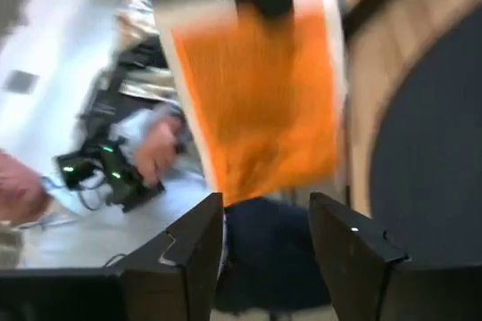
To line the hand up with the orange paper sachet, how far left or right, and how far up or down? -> Left: 1 centimetre, up: 5 centimetres
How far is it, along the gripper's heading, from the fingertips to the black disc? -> 21 centimetres
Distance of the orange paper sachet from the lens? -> 10 centimetres
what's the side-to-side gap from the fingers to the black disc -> Right: 23 centimetres
